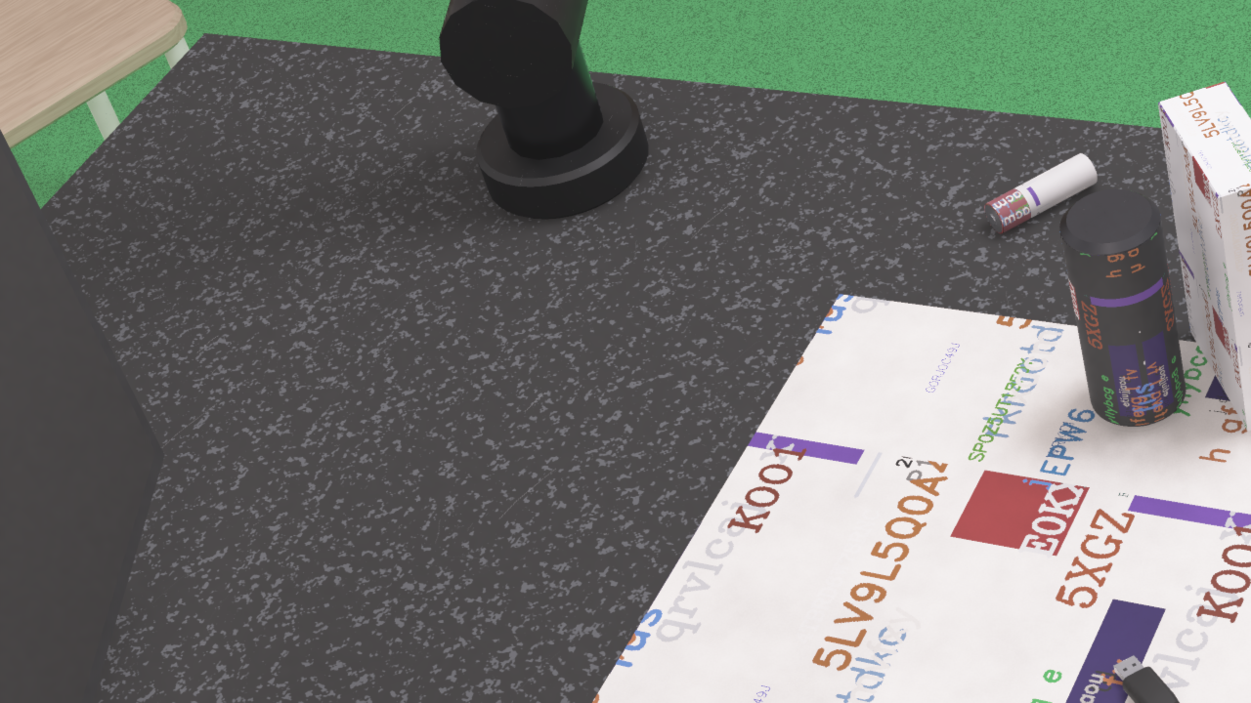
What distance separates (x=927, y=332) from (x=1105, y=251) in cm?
20.4

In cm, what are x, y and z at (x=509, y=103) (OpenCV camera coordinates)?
(-7.5, -16.0, 165.7)

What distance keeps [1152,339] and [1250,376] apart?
5.5cm

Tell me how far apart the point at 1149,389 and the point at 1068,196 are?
0.706 ft

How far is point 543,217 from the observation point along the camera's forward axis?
1705mm

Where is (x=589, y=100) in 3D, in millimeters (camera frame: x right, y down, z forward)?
(-24, -166, 1696)

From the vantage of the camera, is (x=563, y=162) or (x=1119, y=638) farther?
(x=563, y=162)

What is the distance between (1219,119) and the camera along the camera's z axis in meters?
1.344

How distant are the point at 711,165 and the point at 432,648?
1.419ft

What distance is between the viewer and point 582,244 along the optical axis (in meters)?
1.681

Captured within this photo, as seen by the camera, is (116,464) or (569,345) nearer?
(116,464)

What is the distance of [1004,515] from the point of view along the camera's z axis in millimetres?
1403

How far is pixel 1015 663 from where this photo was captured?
1.322 meters

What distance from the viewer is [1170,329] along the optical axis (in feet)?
4.564

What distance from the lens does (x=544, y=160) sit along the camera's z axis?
170.1 centimetres

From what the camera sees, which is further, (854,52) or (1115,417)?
(854,52)

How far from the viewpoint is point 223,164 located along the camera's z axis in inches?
73.18

